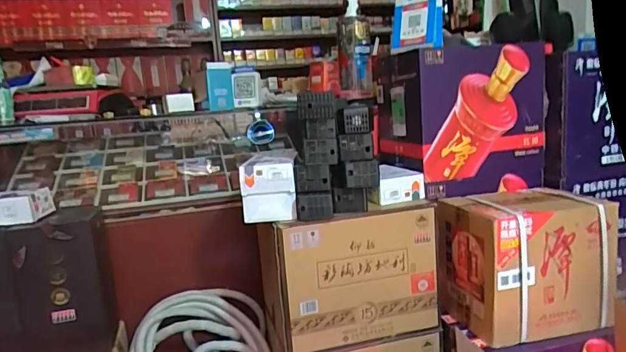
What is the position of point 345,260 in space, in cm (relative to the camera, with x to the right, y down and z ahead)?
(7.3, 19.0, 102.3)

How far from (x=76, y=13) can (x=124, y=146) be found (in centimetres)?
91.6

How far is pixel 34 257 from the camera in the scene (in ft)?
3.409

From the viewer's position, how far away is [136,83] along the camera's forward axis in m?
2.390

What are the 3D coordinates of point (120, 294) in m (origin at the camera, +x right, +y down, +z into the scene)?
(-0.554, 0.342, 1.306)

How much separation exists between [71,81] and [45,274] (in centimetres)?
55.7

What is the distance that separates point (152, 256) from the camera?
1.321 metres

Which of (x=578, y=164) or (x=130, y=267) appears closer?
(x=578, y=164)

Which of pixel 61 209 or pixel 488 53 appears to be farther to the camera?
pixel 61 209

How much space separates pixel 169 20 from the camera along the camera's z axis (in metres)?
2.114

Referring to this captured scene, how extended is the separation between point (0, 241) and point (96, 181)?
359 mm

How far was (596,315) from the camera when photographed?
1.009 meters

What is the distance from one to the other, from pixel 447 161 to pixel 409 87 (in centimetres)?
20.8

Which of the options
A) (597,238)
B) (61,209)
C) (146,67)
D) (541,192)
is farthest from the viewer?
(146,67)

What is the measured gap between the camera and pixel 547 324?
3.220ft

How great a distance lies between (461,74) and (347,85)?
1.565ft

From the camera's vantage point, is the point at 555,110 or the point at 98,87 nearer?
the point at 555,110

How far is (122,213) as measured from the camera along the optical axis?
1275mm

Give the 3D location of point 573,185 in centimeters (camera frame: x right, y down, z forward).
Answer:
(65.8, 2.4, 114.7)

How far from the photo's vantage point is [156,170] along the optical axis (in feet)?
4.639

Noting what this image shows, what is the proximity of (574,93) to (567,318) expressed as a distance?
21.05 inches

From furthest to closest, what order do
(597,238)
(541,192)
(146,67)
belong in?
(146,67) > (541,192) > (597,238)

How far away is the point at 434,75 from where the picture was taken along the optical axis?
3.564ft
